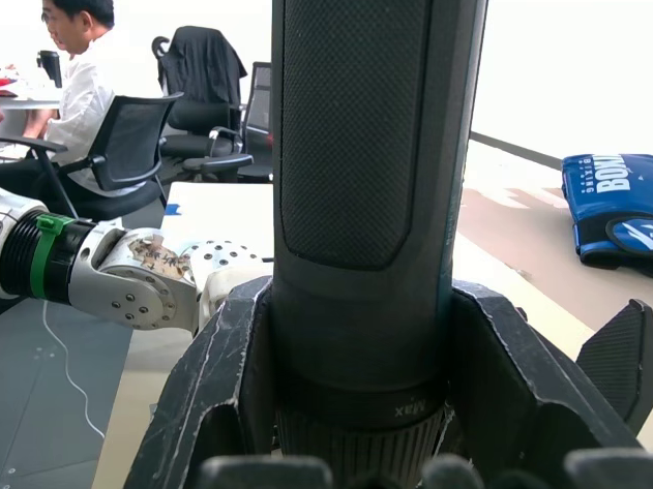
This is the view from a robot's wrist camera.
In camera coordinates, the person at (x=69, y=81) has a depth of 54 in.
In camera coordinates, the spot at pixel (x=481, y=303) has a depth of 3 in.
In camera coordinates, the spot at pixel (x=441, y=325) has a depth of 3 in.
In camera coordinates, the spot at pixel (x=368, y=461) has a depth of 3 in.
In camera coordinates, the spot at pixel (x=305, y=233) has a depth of 3 in.
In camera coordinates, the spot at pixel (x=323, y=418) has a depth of 3 in.
